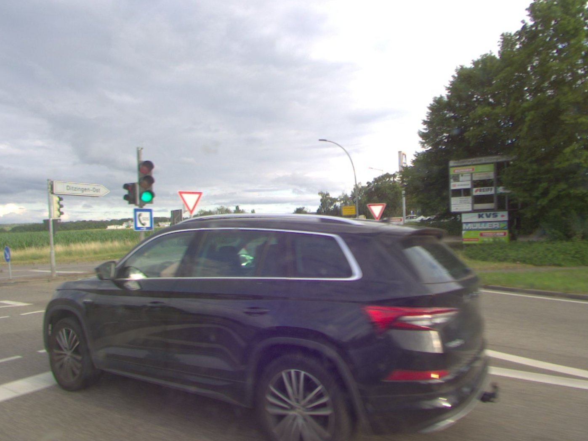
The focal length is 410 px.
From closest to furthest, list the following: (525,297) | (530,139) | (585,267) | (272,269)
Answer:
1. (272,269)
2. (525,297)
3. (585,267)
4. (530,139)

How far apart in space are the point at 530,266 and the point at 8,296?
1813 cm

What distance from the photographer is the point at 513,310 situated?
308 inches

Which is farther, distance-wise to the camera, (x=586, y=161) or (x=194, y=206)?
(x=586, y=161)

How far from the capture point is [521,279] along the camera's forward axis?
1166 centimetres

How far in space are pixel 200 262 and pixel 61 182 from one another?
1649cm

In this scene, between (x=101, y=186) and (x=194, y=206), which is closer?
(x=194, y=206)

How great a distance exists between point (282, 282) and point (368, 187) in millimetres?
52229

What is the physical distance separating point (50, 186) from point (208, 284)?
55.1 ft

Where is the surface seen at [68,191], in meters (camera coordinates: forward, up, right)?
(17.48, 1.13, -9.29)

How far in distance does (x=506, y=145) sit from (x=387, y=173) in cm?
3312

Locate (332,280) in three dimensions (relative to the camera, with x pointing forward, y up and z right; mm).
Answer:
(2671, -374, 251)

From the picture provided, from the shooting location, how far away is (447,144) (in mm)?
25363

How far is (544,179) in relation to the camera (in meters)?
19.7

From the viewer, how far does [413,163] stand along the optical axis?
26357mm

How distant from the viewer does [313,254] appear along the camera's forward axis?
3.03 meters

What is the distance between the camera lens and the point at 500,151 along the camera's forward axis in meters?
24.6

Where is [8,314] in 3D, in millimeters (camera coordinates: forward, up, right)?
(9033, -1927, -6101)

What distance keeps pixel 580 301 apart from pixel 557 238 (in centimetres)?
1191

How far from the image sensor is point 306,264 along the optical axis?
115 inches

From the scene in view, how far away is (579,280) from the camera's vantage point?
1190 centimetres

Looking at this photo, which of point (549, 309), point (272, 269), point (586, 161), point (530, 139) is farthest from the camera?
point (530, 139)
